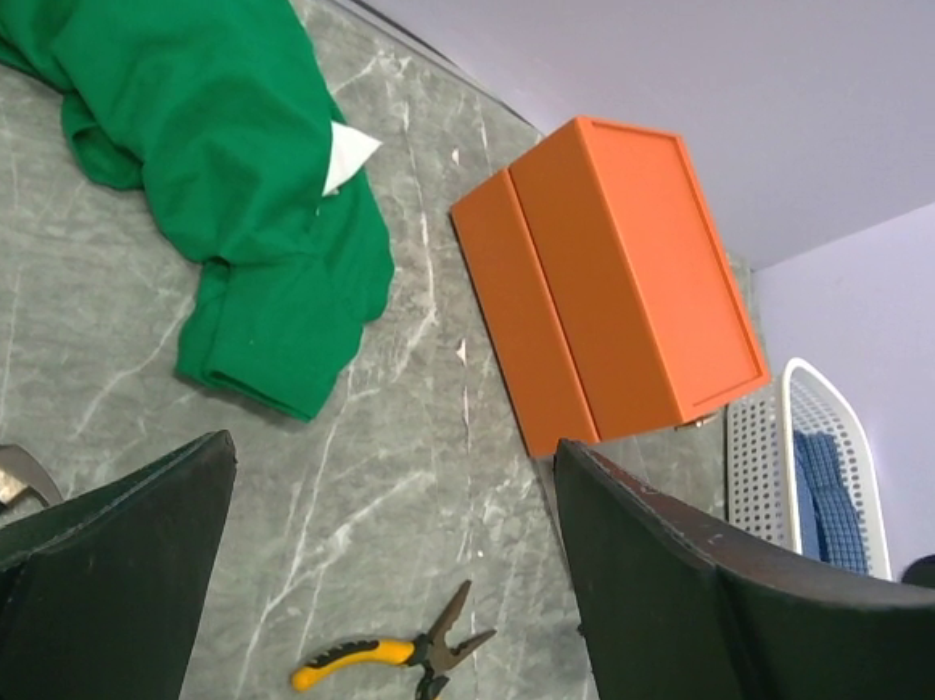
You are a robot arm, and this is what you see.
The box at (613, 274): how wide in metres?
Just about 0.211m.
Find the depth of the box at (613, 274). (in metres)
The box at (613, 274) sits about 0.446m away.
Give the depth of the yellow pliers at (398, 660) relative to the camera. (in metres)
0.395m or so.
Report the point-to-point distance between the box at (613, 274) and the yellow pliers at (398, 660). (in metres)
Just about 0.298m.
